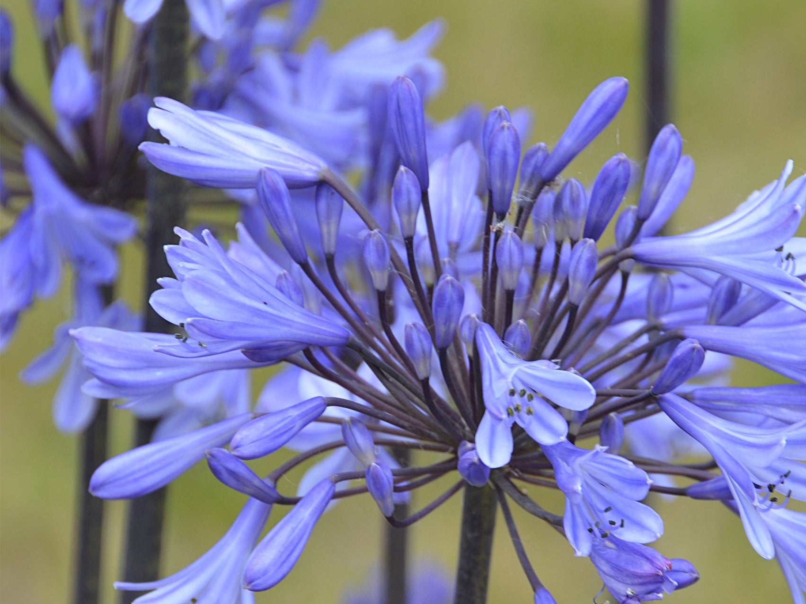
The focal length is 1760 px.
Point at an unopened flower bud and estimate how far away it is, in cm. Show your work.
Location: (409, 127)
Edges: (399, 76), (422, 188)
Size in the image = √((422 - 399)² + (188 - 76)²) = 114 px
Actual size ≈ 2.7 cm
Distance from the camera = focal length × actual size / size in the image = 1760 × 2.7 / 114 = 41.7 cm
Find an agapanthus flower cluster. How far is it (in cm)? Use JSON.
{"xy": [498, 362], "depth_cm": 37.6}
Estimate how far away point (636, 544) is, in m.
0.369
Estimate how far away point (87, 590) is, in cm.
53.3
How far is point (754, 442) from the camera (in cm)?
38.6
